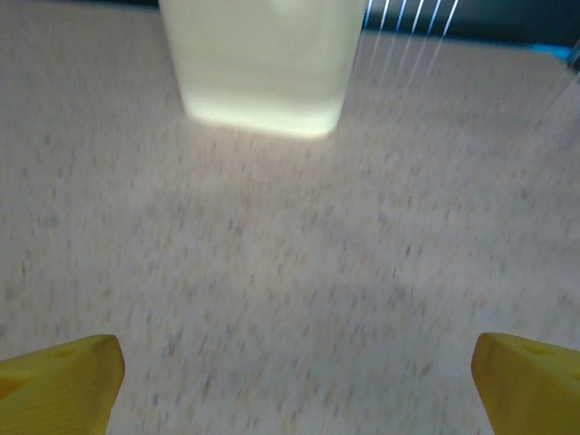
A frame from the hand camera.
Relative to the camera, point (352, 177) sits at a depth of 0.23 m.
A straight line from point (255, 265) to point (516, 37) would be 0.42 m long.
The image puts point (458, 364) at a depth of 0.16 m.
